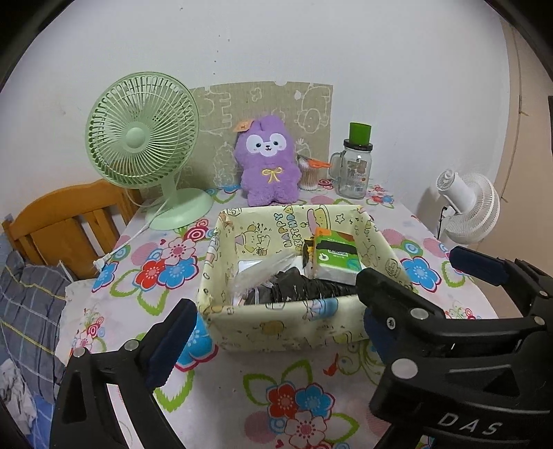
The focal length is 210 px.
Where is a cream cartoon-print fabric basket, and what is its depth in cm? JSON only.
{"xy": [277, 328], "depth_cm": 16.3}
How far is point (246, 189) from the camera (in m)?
0.460
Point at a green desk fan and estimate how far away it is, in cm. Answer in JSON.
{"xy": [142, 138], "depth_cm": 25.3}
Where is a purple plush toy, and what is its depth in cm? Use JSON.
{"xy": [268, 162], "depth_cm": 43.4}
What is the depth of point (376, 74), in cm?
41.5
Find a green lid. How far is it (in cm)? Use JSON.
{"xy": [360, 134], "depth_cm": 41.1}
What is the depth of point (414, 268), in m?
0.311
